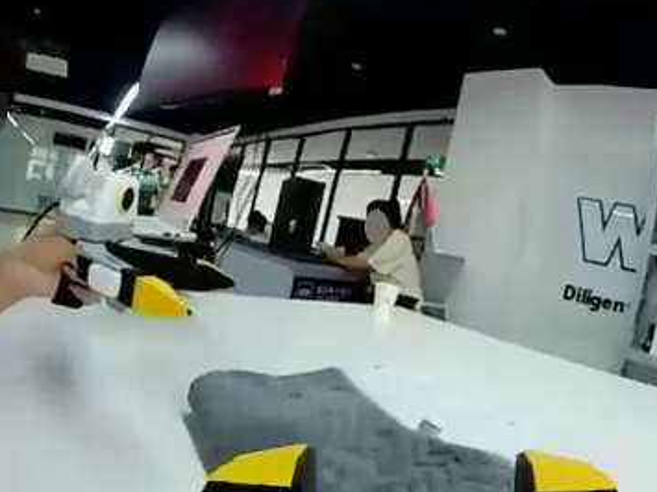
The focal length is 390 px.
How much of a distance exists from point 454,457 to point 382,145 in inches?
180.49

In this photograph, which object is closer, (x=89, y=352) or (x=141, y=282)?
(x=141, y=282)

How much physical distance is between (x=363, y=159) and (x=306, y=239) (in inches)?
80.21

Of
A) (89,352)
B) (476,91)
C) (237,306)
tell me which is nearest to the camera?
(89,352)

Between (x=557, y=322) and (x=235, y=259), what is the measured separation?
7.776 feet

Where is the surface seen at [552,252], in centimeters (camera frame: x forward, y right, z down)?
(242.6, 155.9, 2.7)

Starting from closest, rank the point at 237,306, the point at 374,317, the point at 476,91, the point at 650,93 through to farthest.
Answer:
the point at 237,306
the point at 374,317
the point at 650,93
the point at 476,91

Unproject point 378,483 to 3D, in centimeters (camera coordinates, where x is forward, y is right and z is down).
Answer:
(22.3, 2.7, 15.6)

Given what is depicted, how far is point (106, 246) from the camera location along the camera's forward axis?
1.113 ft

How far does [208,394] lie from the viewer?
30.2 centimetres

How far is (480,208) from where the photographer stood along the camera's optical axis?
272.1 cm

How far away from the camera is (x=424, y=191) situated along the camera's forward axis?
288.9 cm

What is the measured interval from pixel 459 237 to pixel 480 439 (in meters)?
2.583

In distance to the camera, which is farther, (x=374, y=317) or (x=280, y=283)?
(x=280, y=283)

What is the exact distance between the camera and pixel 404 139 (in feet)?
14.118

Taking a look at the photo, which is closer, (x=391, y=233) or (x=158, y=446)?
(x=158, y=446)

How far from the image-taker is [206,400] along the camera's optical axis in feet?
0.972

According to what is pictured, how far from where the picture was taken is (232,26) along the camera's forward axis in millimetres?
791

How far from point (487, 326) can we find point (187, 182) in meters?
2.309

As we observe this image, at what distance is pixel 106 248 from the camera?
0.340m

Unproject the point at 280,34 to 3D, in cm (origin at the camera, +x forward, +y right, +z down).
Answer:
(70.3, -11.3, -42.4)

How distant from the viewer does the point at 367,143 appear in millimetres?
4786

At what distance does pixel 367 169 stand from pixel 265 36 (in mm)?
4058
